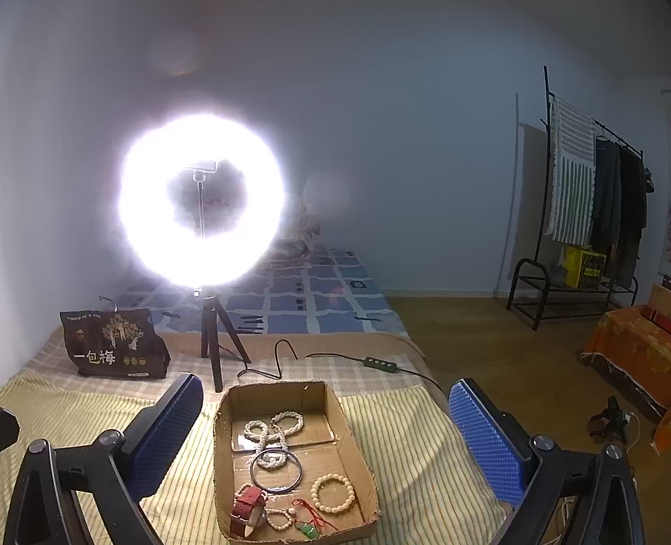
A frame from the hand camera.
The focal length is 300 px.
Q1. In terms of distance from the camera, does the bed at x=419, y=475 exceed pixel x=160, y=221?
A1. No

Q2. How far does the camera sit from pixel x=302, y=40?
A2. Around 143.4 centimetres.

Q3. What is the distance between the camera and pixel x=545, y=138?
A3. Somewhere near 173.3 centimetres.

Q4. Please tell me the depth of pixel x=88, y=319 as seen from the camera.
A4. Pixel x=88, y=319 sits about 44.1 centimetres away.

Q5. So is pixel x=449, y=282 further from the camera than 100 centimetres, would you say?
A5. Yes

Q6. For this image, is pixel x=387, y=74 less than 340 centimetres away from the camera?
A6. Yes

